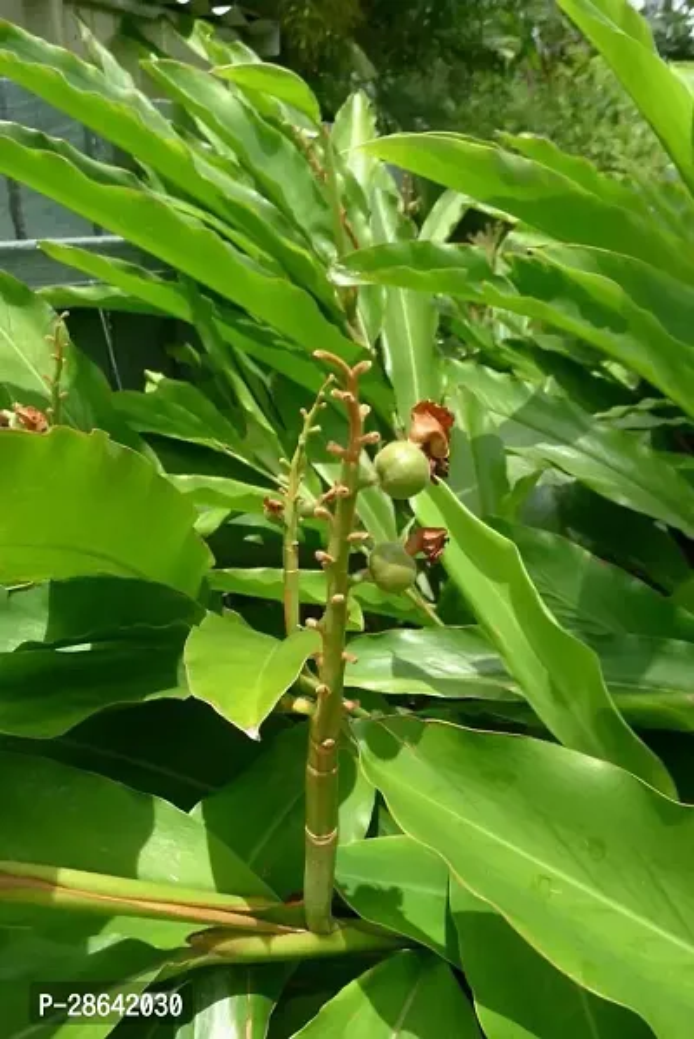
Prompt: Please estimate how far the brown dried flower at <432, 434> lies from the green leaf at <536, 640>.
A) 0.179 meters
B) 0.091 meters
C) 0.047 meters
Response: B)

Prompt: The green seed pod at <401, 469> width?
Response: 0.019 meters

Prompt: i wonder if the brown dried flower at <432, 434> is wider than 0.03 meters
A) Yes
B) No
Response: B)

